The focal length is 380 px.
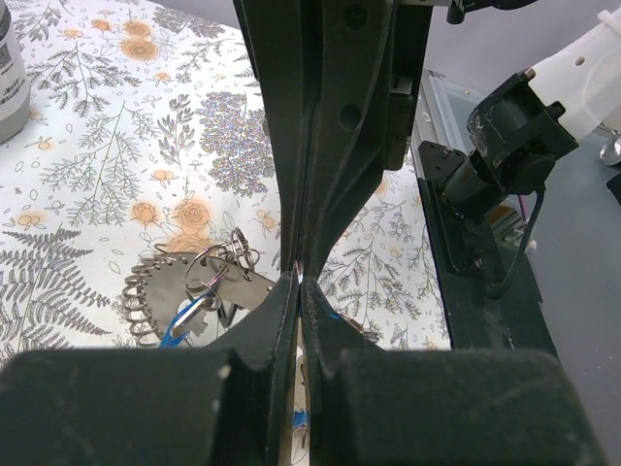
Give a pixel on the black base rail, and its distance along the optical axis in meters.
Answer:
[466, 244], 0.412 meters

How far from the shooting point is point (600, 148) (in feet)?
2.200

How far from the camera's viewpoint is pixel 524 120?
331 mm

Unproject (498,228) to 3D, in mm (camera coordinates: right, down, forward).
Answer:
(231, -9, 447)

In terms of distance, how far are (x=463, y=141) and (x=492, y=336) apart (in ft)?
0.991

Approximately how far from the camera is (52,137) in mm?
331

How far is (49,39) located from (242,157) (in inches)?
9.58

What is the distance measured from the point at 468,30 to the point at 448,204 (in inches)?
12.70

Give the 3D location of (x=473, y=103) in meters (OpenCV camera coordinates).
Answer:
(0.281, -0.219, 0.623)

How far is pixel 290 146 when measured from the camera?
0.148m

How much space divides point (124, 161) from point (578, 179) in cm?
64.3

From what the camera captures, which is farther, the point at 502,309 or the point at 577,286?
the point at 577,286

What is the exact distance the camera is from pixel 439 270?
1.270ft

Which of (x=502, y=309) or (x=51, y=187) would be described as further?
(x=502, y=309)

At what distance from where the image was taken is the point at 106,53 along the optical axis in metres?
0.413

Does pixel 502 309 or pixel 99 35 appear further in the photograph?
pixel 99 35

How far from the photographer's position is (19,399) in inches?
1.22

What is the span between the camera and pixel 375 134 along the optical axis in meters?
0.166
